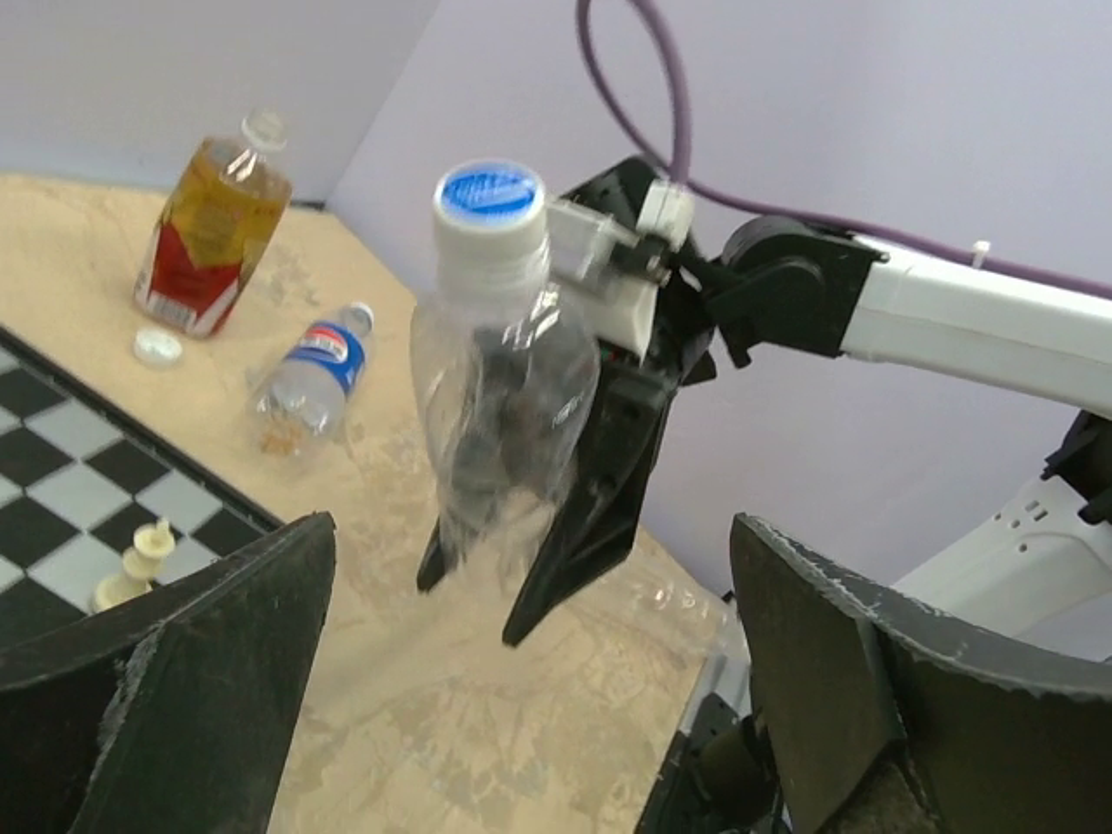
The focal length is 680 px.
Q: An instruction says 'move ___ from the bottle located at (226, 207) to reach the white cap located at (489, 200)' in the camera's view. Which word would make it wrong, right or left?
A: left
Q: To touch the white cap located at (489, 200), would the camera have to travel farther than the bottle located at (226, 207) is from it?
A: no
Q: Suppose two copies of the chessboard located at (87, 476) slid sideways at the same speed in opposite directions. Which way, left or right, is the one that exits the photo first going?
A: left
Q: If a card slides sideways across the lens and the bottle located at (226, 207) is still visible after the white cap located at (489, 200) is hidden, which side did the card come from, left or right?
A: right
